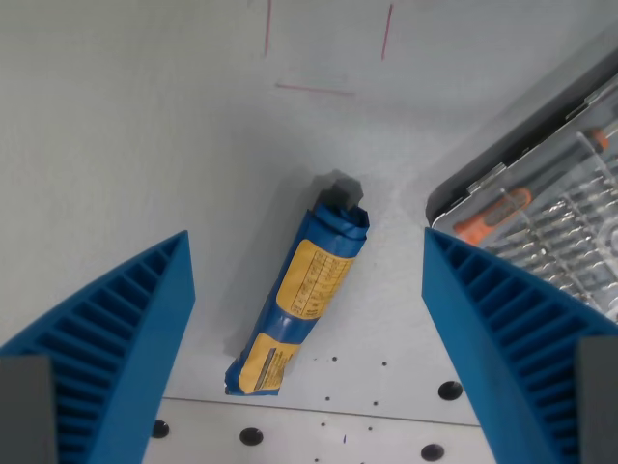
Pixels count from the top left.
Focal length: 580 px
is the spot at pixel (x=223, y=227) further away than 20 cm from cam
yes
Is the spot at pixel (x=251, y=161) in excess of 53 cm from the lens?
no
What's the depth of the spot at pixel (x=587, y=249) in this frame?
35.7 cm
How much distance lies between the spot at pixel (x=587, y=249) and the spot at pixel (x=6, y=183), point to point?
35.2 cm
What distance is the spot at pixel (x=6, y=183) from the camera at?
35.2 cm
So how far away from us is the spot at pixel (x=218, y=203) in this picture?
36.0 cm
